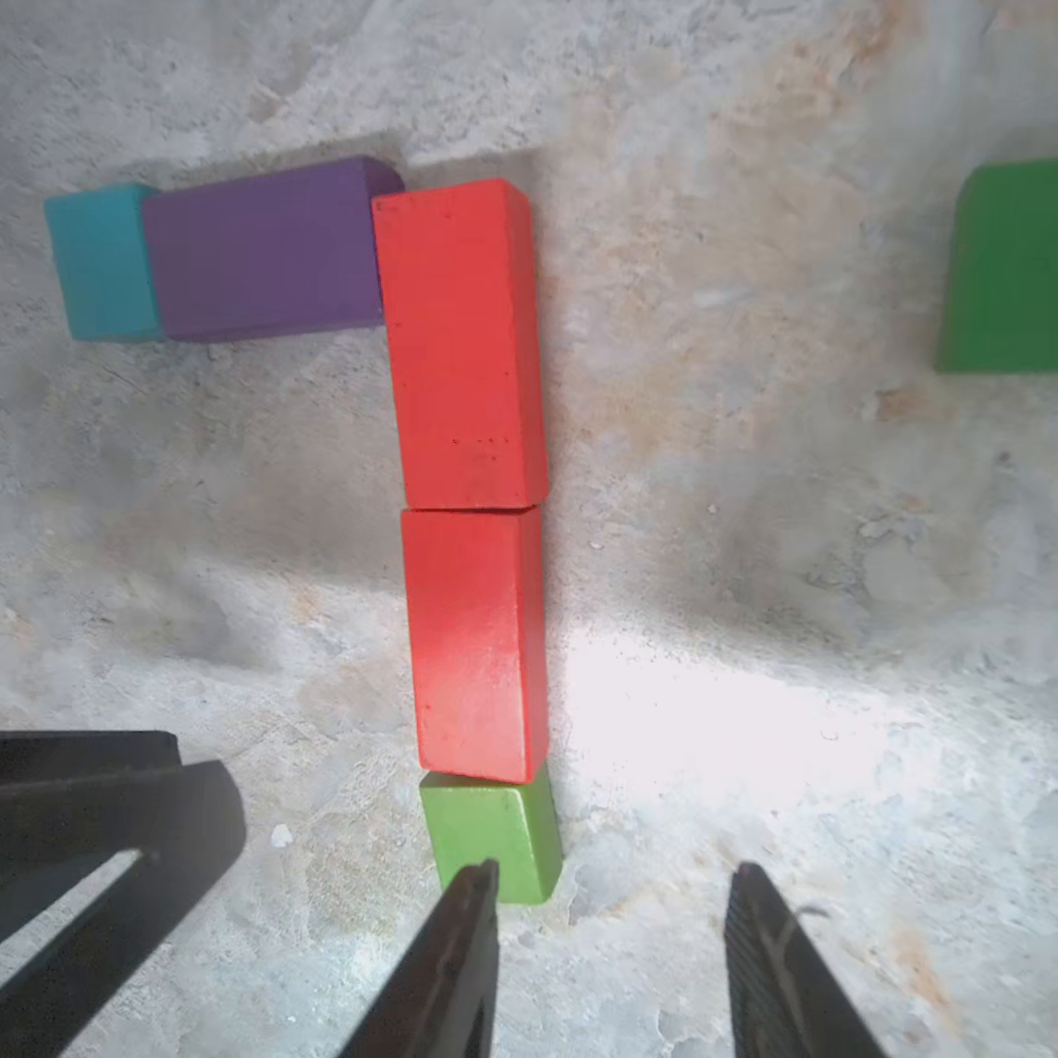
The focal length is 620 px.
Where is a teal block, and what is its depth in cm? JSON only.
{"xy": [97, 262], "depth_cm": 14.9}
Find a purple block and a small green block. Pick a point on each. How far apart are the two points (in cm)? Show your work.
Purple block: pixel (266, 247), depth ≈ 13.6 cm
Small green block: pixel (490, 842), depth ≈ 15.4 cm
Gap in the image plane ≈ 13.7 cm
Depth gap = 15.4 − 13.6 = 1.8 cm
Distance = √(gap in the image plane² + depth gap²) = √(13.7² + 1.8²) = 13.8 cm
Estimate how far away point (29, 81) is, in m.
0.163
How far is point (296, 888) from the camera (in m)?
0.197
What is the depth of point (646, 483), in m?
0.142
